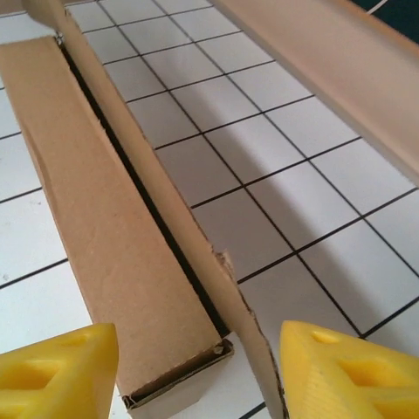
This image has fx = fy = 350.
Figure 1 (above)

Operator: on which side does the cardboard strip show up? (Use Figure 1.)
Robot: left
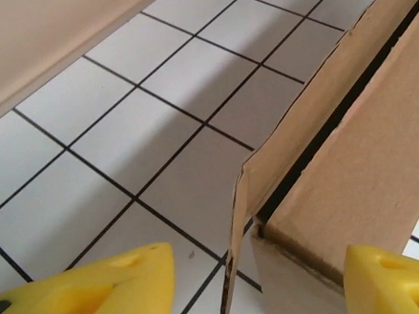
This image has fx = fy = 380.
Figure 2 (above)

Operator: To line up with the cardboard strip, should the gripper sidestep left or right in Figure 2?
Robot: right
